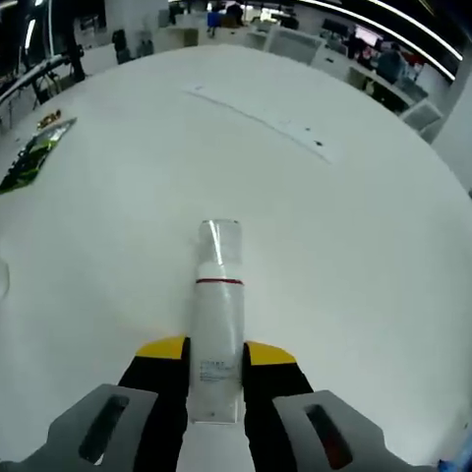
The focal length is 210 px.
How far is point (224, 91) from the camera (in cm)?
28.0
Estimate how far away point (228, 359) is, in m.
0.09
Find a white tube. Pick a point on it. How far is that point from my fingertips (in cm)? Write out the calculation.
Where the fingertips would meet: pixel (233, 329), depth ≈ 12.8 cm
White tube: pixel (217, 314), depth ≈ 10.3 cm
Forward = object depth - fingertip depth = 10.3 - 12.8 = -2.5 cm
Right of the fingertips ≈ -1.1 cm
Down from the fingertips ≈ -2.0 cm
Distance = sqrt(forward^2 + right^2 + down^2) = sqrt((-2.5)^2 + (-1.1)^2 + (-2.0)^2) = 3.4 cm
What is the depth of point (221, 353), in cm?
9.3
